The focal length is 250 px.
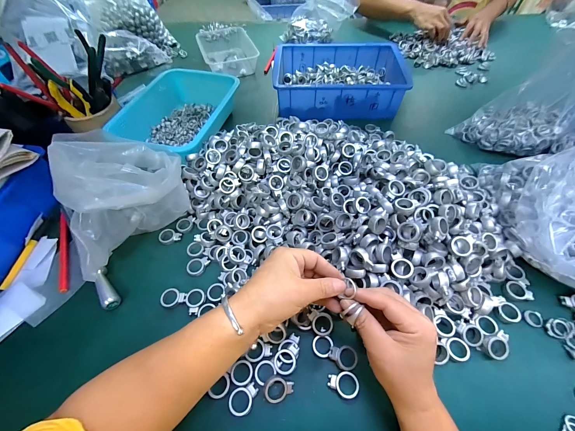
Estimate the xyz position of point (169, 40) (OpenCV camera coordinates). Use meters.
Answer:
(-0.377, -0.558, 0.796)

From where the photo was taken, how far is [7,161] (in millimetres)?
361

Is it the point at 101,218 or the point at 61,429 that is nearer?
the point at 61,429

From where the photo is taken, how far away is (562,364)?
0.973 ft

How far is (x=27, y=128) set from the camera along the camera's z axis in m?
0.44

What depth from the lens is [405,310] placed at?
236 mm

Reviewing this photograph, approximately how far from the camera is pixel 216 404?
0.28 meters

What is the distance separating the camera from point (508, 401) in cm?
28.0

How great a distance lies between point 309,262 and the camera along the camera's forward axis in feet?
0.88

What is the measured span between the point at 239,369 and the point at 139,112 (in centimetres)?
53.2

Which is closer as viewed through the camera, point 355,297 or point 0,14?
point 355,297

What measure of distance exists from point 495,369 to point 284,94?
22.48 inches

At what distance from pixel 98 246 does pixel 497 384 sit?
51.7 centimetres

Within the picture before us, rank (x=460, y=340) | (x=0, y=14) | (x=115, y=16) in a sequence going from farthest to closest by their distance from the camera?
(x=115, y=16) > (x=0, y=14) > (x=460, y=340)

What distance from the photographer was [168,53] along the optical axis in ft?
2.52

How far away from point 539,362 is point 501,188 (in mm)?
240

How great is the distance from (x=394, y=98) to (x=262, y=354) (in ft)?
1.82

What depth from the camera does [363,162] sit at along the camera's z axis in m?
0.45

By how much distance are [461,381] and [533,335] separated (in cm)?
11.8

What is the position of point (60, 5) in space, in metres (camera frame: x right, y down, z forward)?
(-0.467, -0.432, 0.512)

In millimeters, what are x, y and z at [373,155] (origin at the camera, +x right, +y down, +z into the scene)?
(148, -104, 427)

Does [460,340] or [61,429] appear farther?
[460,340]

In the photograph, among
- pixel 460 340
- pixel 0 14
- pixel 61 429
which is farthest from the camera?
pixel 0 14
